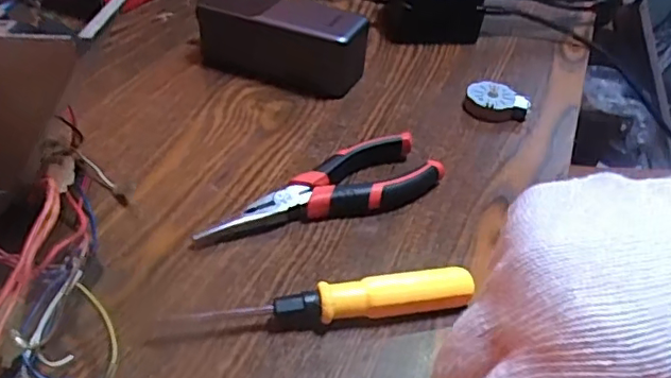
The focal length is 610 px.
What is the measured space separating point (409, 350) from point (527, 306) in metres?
0.134

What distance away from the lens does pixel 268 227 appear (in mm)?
356

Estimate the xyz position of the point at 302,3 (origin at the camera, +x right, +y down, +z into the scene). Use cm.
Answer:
(-2.5, -14.0, 46.3)

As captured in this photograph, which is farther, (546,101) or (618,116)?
(618,116)

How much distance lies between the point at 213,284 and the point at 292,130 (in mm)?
151

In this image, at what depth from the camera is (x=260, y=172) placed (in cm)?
39.8

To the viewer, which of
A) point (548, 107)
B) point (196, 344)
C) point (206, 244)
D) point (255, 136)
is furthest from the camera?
point (548, 107)

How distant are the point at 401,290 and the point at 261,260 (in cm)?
8.2

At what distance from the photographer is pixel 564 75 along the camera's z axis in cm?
52.6

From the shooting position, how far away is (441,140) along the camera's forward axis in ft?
1.444

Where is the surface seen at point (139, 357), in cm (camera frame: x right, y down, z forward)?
(-9.2, 7.9, 28.9)

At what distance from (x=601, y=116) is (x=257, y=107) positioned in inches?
29.65

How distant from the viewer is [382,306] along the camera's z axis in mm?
306

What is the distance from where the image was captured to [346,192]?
14.46 inches

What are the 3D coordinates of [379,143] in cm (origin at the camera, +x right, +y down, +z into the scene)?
(2.9, -3.0, 40.4)

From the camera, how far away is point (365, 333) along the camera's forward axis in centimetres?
30.7

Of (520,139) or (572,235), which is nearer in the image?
(572,235)

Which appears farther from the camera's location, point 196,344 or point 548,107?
point 548,107

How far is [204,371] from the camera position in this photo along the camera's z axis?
0.285 meters

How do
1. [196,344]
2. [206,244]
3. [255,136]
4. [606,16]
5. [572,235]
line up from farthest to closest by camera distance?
[606,16]
[255,136]
[206,244]
[196,344]
[572,235]

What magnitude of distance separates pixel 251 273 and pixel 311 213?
0.054m

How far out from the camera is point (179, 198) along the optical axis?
37.9 centimetres

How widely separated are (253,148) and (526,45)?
30.5cm
